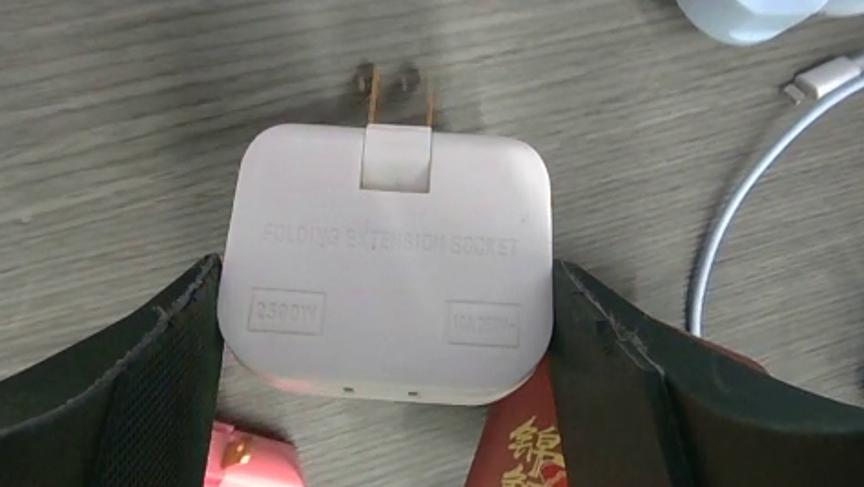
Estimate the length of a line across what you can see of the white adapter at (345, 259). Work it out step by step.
Physical size ≈ 6.2 cm
Edges: (227, 252), (551, 272)
Apparent size = √((551 - 227)² + (272 - 252)²) = 325 px
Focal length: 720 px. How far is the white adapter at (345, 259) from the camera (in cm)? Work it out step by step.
Distance = focal length · physical size / apparent size = 720 · 6.2 / 325 = 13.7 cm
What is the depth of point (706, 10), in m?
0.17
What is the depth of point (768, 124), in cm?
20.6
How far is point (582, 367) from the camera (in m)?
0.12
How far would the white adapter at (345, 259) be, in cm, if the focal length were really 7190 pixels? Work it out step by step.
Distance = focal length · physical size / apparent size = 7190 · 6.2 / 325 = 137.2 cm
